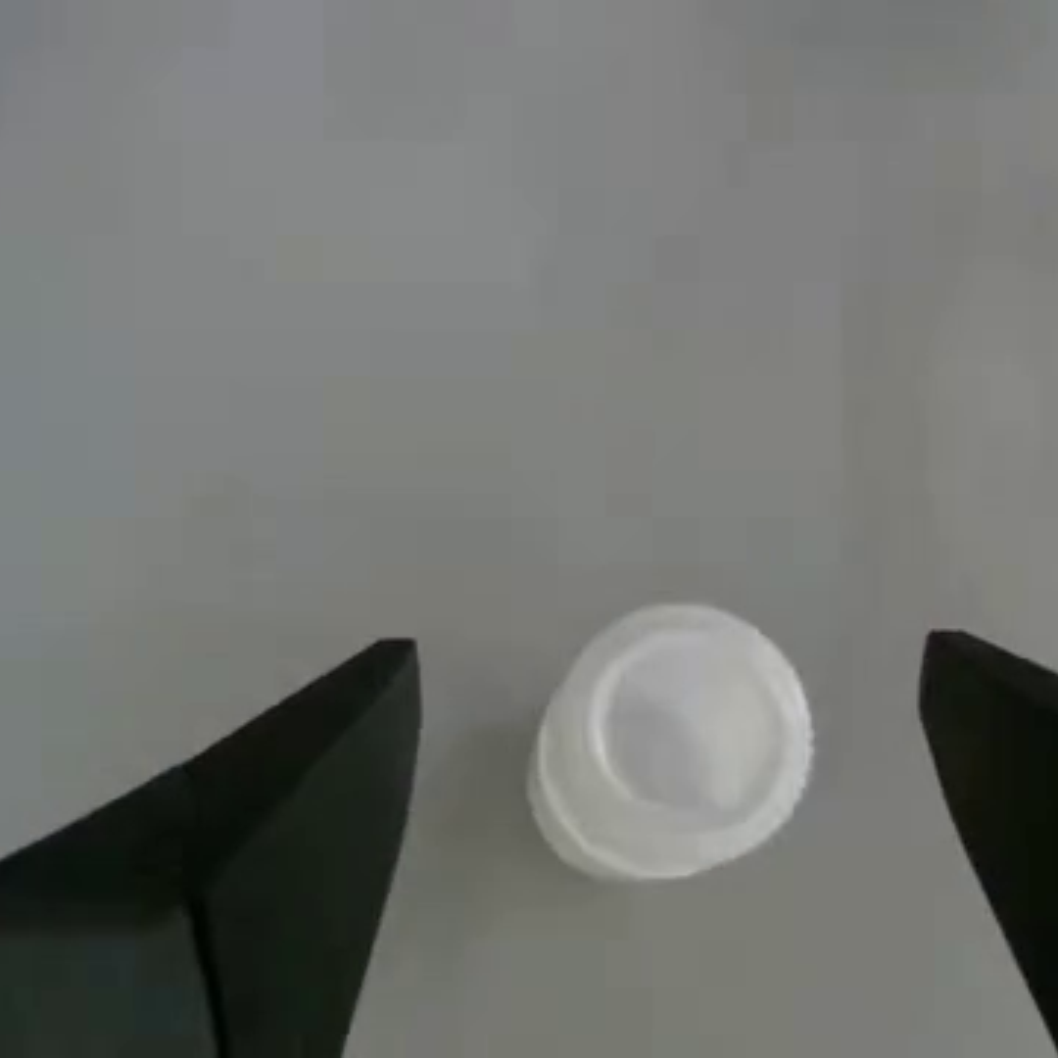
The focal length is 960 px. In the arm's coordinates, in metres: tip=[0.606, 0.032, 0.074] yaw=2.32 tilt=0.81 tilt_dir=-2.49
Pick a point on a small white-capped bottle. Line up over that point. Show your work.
Small white-capped bottle: pixel (671, 742)
Where the gripper would land: (691, 682)
Error right in the image ≈ -0.003 m
Error up in the image ≈ -0.007 m
Image right, in the arm's axes = (cos(yaw), sin(yaw)) = (cos(2.32), sin(2.32)) = (-0.681, 0.732)
Image up, in the arm's axes = (-sin(yaw), cos(yaw)) = (-0.732, -0.681)
Move = error right × image right + error up × image up = -0.003 × (-0.681, 0.732) + (-0.007) × (-0.732, -0.681) = (0.007, 0.003) m
Goal = tip + move = (0.606, 0.032) + (0.007, 0.003) = (0.613, 0.035) m
Distance to move = √(0.007² + 0.003²) = 0.008 m
Lined up before moving (within 0.02 m)? 0.008 < 0.02, so yes
